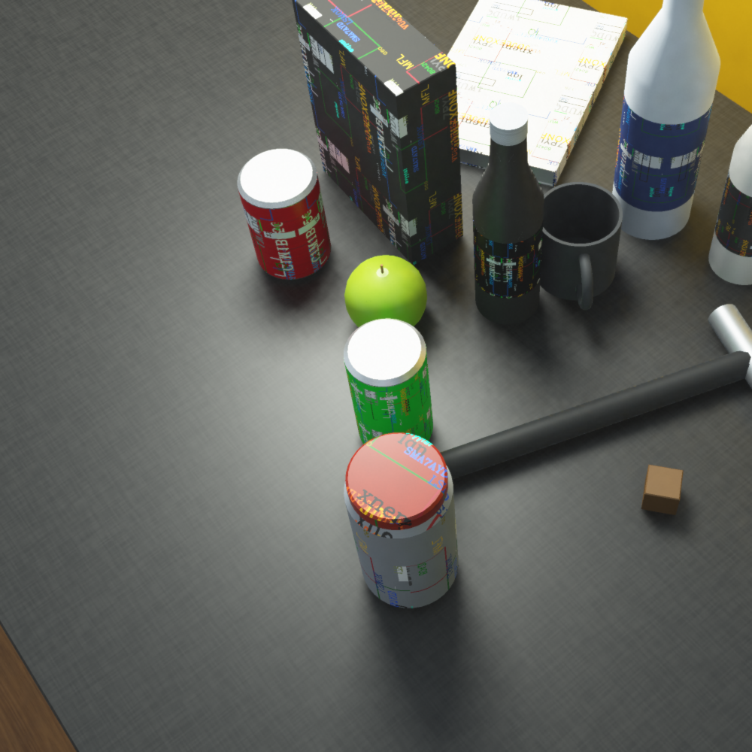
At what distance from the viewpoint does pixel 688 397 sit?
0.97 m

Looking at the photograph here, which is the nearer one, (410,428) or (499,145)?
(499,145)

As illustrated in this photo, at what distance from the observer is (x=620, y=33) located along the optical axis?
1.22 metres

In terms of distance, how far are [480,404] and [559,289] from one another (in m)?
0.14

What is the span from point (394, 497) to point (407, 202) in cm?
33.9

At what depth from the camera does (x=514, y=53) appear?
3.992 feet

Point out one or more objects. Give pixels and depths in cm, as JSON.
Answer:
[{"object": "mug", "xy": [580, 224], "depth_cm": 107.3}]

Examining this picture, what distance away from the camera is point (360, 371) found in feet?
2.89

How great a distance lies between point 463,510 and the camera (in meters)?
0.94

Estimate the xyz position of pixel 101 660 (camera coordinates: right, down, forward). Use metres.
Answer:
(-0.219, 0.227, 0.897)

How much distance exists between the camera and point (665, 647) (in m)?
0.86

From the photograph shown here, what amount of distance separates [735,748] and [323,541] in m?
0.35

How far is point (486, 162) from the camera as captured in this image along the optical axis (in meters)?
1.15

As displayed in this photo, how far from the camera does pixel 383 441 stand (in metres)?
0.81

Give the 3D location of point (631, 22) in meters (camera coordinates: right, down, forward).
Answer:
(0.355, -0.491, 1.564)

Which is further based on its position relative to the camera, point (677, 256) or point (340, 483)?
point (677, 256)

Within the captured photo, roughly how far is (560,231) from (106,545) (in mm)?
510

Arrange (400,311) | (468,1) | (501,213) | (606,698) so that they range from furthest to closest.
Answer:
1. (468,1)
2. (400,311)
3. (501,213)
4. (606,698)
